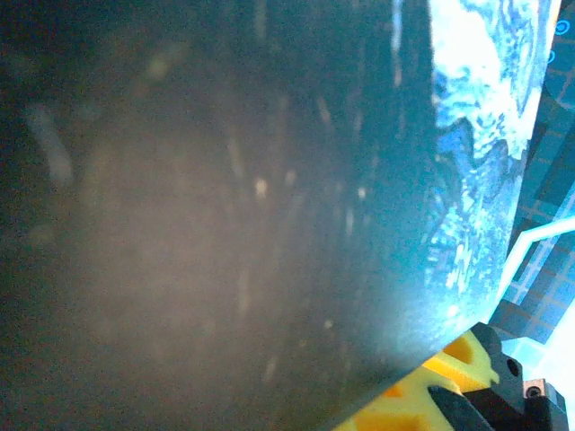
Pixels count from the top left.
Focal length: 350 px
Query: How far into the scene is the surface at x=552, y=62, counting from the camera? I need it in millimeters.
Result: 465mm
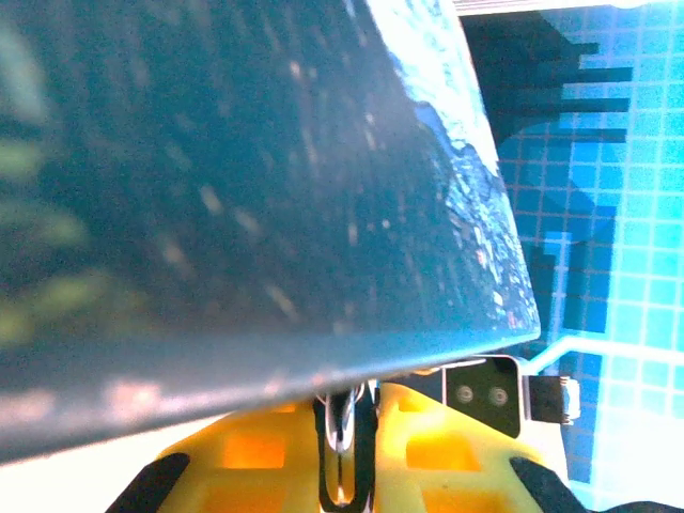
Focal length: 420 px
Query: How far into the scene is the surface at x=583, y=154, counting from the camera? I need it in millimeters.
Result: 584mm
